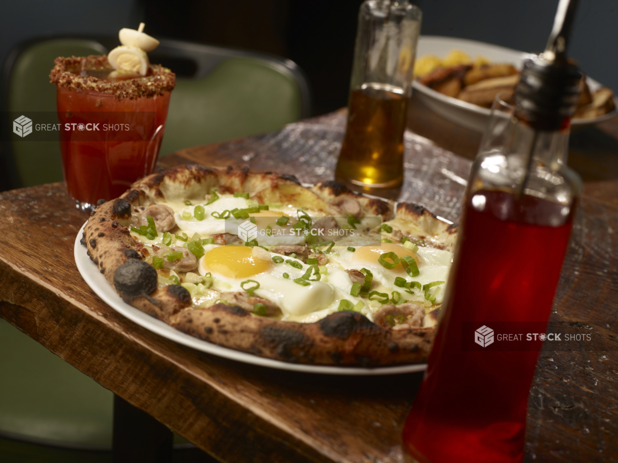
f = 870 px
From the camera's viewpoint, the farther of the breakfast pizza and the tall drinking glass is the tall drinking glass.
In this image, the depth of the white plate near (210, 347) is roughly 516 mm.
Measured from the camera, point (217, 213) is 667 mm away.
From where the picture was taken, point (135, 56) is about 707 mm away.
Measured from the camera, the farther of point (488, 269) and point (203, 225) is point (203, 225).
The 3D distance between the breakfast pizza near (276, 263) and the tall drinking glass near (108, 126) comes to 196 mm.
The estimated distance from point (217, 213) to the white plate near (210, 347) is 173 mm.
